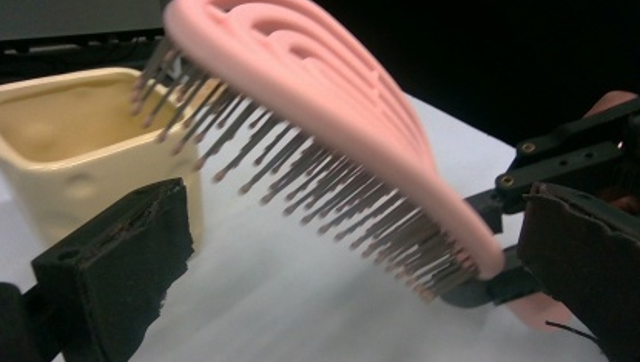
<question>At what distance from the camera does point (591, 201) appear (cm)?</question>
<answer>7.2 cm</answer>
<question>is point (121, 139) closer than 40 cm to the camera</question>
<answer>yes</answer>
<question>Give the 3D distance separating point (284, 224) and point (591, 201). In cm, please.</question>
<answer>22.8 cm</answer>
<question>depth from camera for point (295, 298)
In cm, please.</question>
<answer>23.0 cm</answer>
